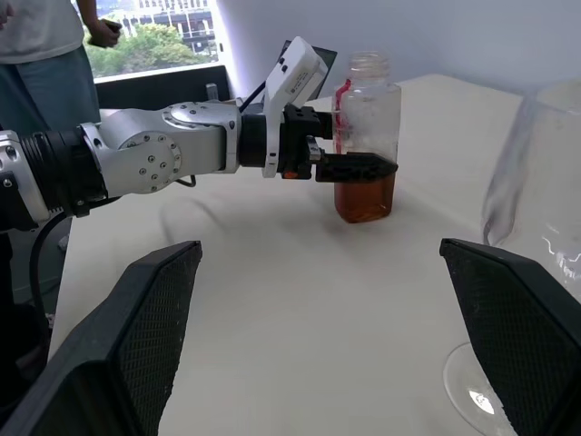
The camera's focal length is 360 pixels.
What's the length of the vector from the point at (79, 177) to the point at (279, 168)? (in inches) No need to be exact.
Roughly 6 inches
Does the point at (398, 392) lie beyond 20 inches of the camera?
No
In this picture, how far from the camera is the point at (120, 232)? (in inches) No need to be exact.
Roughly 15 inches
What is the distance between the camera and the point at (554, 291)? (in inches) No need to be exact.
Roughly 3 inches
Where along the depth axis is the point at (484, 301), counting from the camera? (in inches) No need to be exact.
Roughly 3 inches
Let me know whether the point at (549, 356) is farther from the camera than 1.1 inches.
Yes
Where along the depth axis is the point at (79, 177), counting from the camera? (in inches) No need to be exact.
Roughly 10 inches
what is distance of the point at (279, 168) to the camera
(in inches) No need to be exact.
Roughly 13 inches
